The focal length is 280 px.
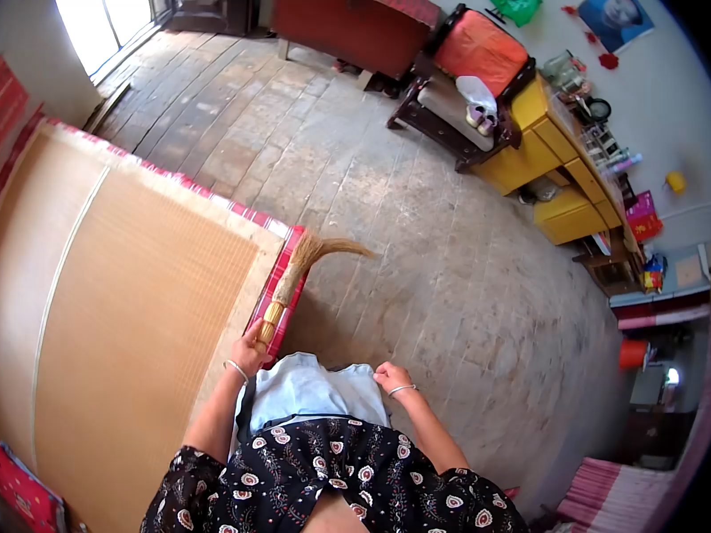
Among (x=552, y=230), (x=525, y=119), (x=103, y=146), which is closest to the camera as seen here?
(x=103, y=146)

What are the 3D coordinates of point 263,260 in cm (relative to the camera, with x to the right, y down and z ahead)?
(-27.8, -1.7, 80.5)

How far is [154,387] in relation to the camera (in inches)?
25.09

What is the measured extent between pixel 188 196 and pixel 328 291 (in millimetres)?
810

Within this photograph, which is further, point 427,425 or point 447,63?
point 447,63

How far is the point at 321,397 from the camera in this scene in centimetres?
42.6

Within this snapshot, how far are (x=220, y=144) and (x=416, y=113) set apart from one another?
1147 millimetres

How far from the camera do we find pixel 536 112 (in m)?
1.163

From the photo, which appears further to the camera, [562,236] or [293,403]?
[562,236]

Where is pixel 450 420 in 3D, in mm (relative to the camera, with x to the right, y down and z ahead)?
(617, 962, 1467)

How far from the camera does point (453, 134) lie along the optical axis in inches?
56.70

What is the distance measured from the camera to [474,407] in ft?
4.973

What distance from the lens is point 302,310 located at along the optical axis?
128.1 cm

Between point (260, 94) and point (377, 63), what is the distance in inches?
31.95

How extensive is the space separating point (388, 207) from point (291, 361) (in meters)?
1.139

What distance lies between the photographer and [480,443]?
4.822 feet

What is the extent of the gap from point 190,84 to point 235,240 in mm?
1369

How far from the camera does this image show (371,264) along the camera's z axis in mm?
1457

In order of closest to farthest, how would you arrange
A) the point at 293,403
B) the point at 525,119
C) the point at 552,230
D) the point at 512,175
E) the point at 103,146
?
1. the point at 293,403
2. the point at 103,146
3. the point at 525,119
4. the point at 512,175
5. the point at 552,230

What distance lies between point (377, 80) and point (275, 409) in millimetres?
1878

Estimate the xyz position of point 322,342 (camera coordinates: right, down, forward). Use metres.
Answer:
(-0.162, 0.376, 1.320)

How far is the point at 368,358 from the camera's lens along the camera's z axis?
138.1 cm

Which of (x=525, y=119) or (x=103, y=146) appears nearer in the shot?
(x=103, y=146)
